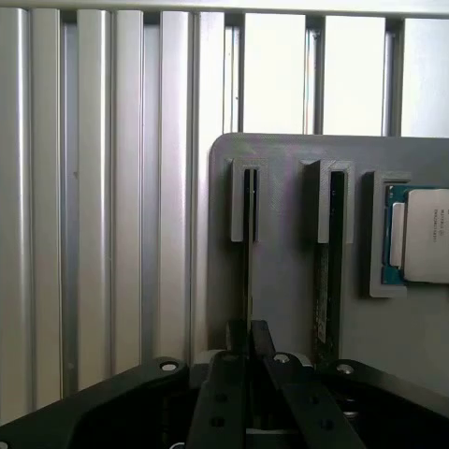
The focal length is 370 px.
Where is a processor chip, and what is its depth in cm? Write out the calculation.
Position in the image: (445, 219)
Edges: (443, 282), (448, 189)
Size in the image = √((448 - 443)² + (282 - 189)²) = 93 px
Actual size ≈ 4.1 cm
Depth = focal length · actual size / size in the image = 370 · 4.1 / 93 = 16.3 cm
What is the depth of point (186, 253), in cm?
18.1
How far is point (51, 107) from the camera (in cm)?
17.8
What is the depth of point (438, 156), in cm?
17.3
